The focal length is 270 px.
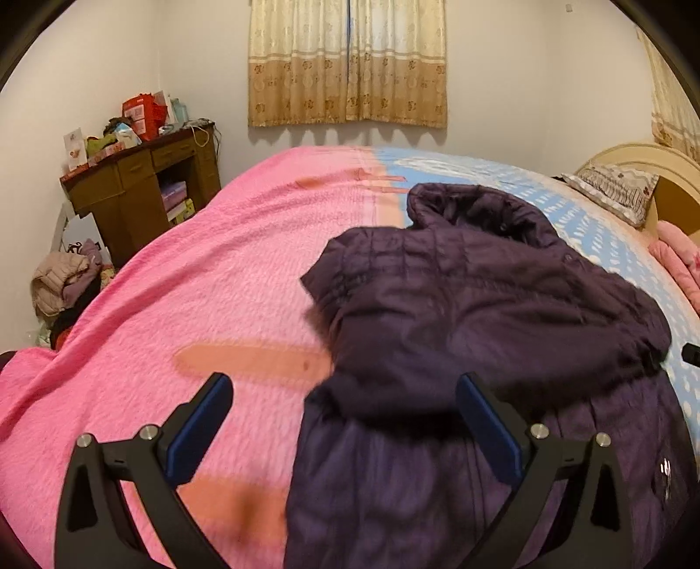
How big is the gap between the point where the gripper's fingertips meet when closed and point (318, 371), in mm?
69

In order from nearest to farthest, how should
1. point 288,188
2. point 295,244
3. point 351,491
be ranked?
1. point 351,491
2. point 295,244
3. point 288,188

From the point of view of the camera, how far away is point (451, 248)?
0.653ft

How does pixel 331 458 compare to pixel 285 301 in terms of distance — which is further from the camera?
pixel 285 301

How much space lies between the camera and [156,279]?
0.907ft

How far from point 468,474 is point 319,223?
361mm

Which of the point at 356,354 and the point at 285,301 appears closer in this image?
the point at 356,354

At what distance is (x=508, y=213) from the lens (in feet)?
1.116

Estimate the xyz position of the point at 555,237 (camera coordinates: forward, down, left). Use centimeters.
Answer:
(28.4, -8.8, -29.6)

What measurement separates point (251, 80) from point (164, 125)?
2.293ft

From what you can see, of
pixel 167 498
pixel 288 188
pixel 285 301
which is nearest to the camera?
pixel 167 498

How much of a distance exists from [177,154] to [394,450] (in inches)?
72.28

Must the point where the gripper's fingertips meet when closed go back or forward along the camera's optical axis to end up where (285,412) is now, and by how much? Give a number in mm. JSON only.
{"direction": "forward", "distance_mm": 37}

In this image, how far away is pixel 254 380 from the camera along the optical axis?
0.187 m

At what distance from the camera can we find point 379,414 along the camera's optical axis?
14.0cm

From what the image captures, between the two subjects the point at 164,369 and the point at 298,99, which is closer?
the point at 164,369

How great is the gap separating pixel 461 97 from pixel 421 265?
2.137 metres

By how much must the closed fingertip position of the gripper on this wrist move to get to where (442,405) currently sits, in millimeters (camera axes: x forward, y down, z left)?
(1, 22, -54)

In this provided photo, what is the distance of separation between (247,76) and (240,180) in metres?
1.570

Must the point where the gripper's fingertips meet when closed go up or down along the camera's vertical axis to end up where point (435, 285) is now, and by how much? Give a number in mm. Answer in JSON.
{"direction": "up", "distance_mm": 45}

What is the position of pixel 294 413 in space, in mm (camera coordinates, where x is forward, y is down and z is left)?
(168, 75, 33)

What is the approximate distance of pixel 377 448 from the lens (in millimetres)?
133

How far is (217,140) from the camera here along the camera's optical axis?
169.1cm

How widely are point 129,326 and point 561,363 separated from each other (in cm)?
37.7

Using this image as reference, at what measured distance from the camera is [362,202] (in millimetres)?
454

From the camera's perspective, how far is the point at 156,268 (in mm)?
300

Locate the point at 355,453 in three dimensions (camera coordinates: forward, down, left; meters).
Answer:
(0.133, 0.084, -0.007)
